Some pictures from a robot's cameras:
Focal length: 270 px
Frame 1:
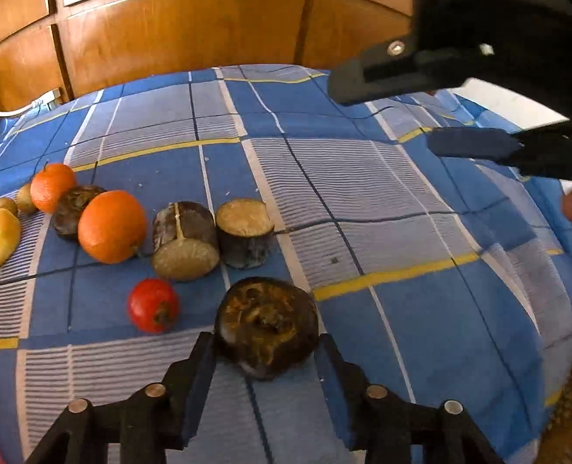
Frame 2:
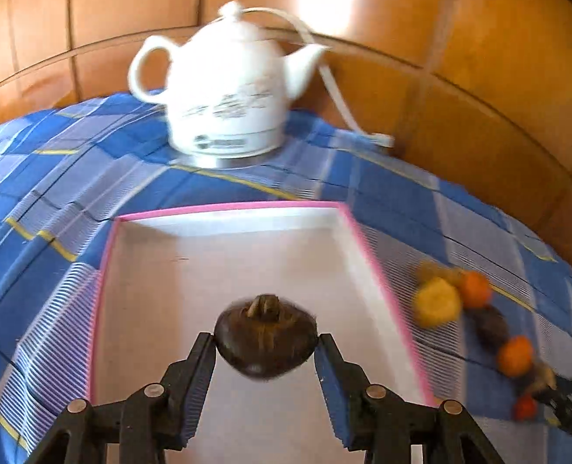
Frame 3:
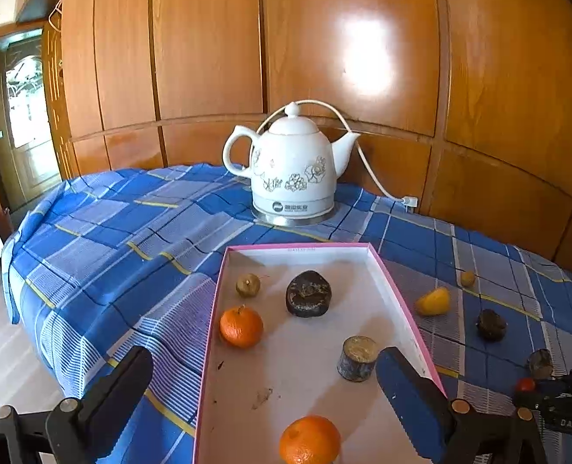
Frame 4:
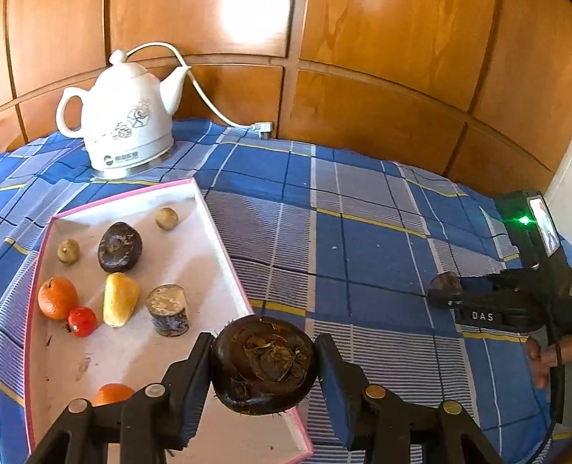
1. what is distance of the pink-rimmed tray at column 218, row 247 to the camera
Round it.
0.23 m.
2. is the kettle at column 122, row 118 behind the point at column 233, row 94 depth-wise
No.
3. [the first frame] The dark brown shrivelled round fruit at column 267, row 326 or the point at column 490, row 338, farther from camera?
The point at column 490, row 338.
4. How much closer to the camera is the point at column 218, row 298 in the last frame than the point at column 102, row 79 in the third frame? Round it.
0.51 m.
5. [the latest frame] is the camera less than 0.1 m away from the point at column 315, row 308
No.
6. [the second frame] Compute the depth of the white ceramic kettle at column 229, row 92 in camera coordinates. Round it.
0.23 m.
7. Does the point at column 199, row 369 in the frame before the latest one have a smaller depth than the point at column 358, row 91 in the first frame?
No.
